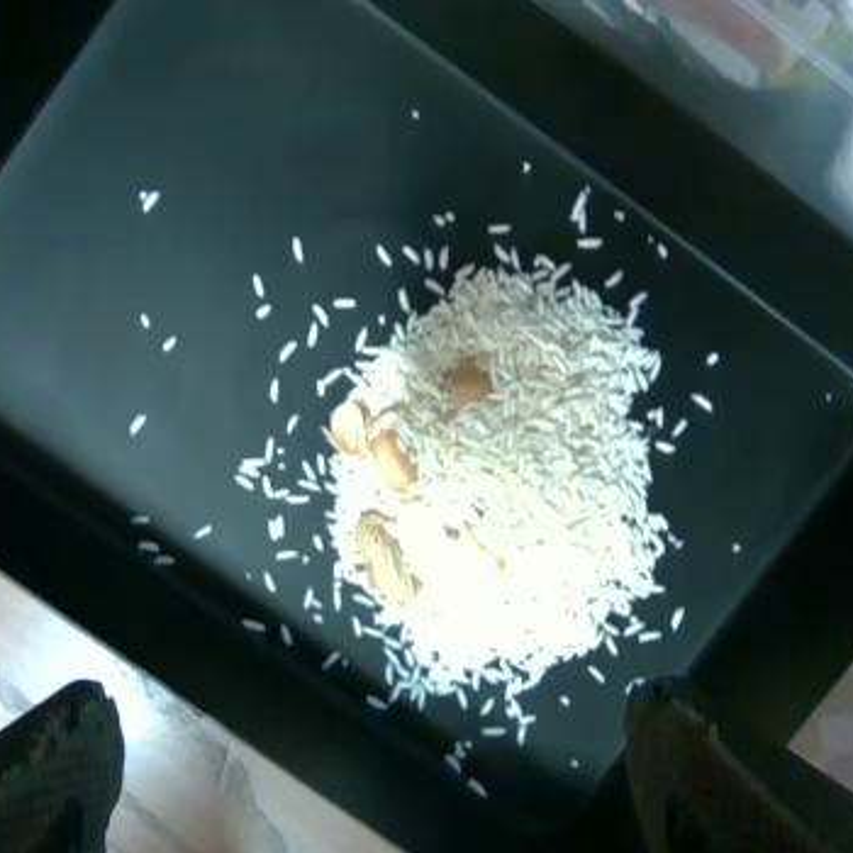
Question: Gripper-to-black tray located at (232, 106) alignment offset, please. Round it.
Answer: 0.04 meters left; 0.06 meters up

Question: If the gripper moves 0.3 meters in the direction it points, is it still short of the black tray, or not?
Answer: no

